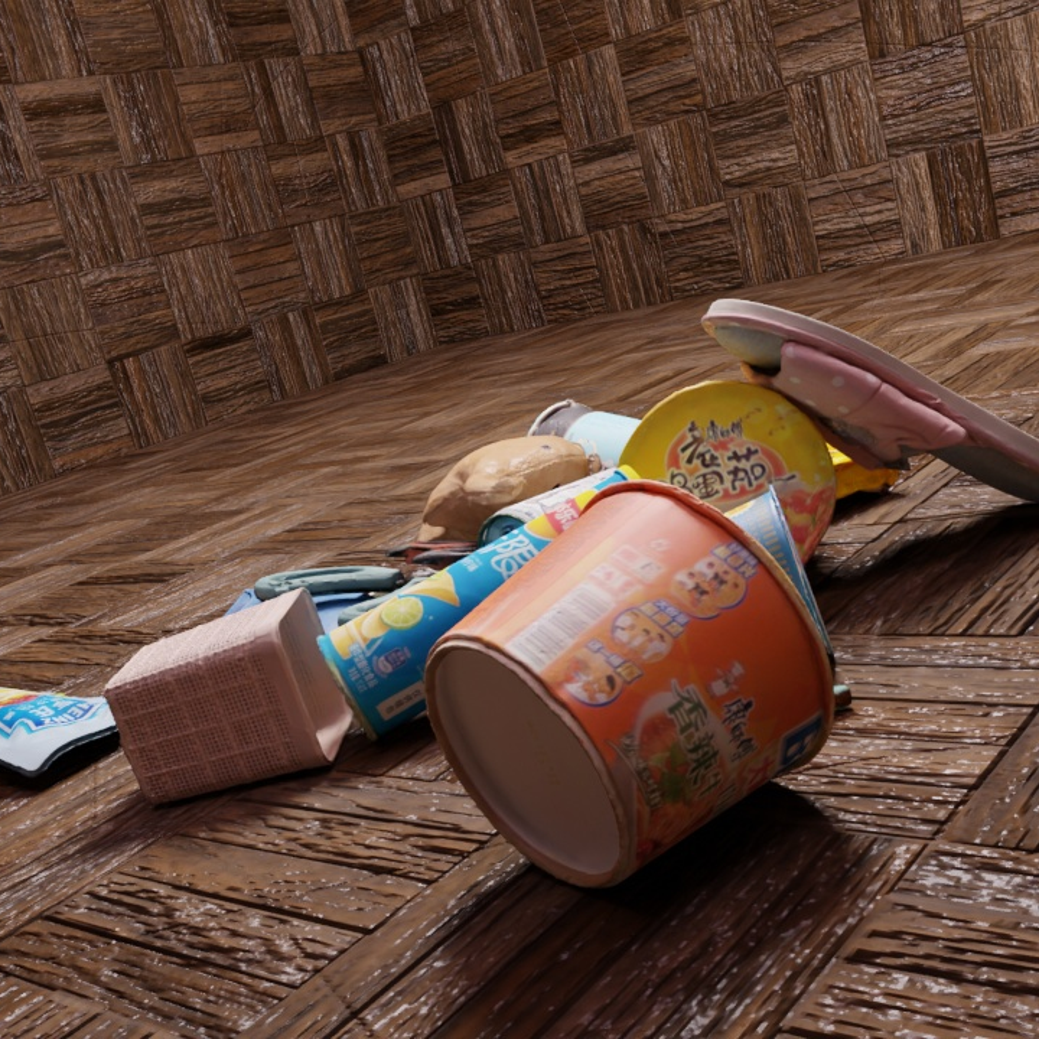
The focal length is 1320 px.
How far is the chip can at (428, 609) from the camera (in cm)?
78.1
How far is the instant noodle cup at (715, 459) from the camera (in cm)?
87.5
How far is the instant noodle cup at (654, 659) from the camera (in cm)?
55.7
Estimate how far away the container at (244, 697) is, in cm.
77.5
